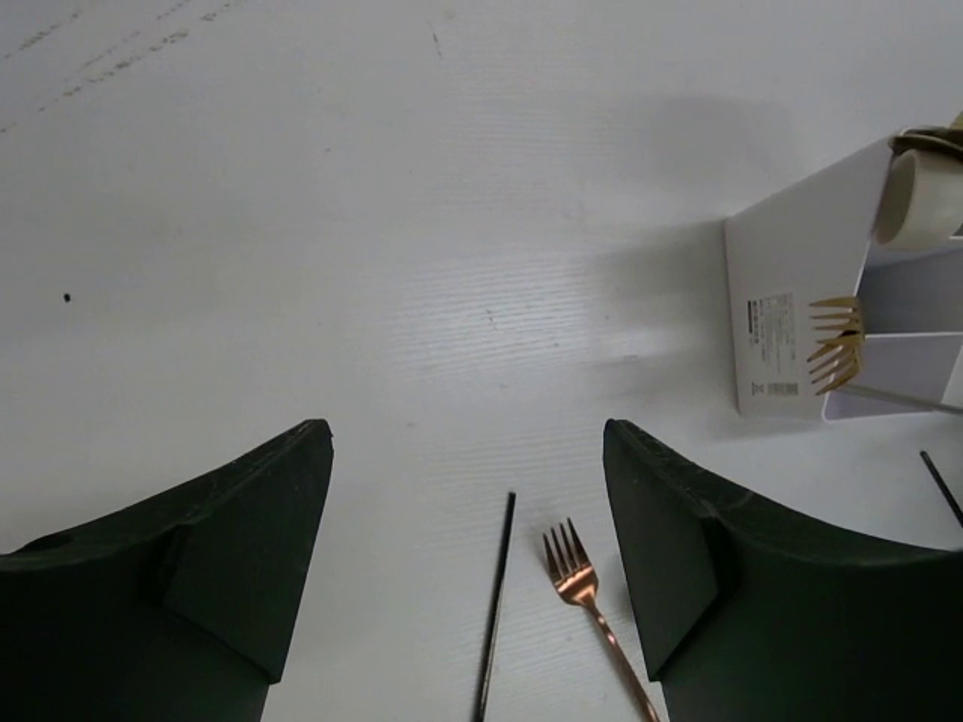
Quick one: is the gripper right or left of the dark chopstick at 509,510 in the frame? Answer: left
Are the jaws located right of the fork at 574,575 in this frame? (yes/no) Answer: no
